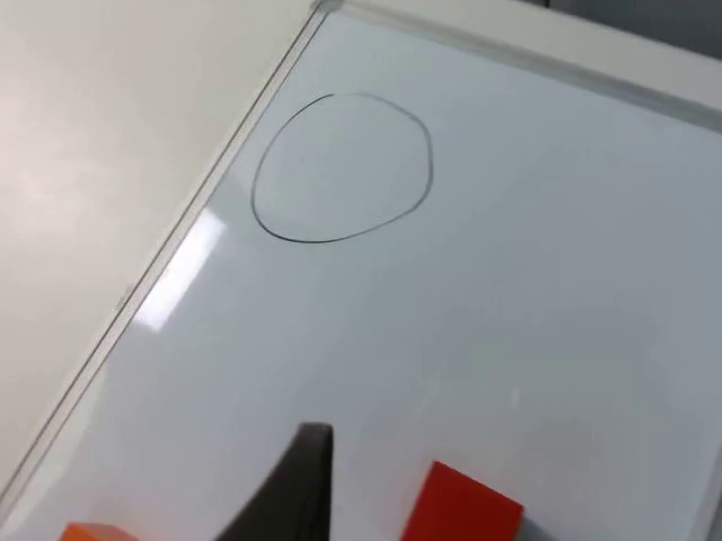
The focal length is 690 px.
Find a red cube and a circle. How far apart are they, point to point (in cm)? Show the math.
Red cube: at (465, 506), depth ≈ 35.1 cm
Circle: at (342, 166), depth ≈ 48.6 cm
Difference across the image ≈ 20.9 cm
Depth difference = 48.6 − 35.1 = 13.5 cm
Total distance = √(difference across the image² + depth difference²) = √(20.9² + 13.5²) = 24.9 cm
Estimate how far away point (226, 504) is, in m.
0.42
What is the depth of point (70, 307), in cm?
48.9
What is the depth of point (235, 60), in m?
0.55
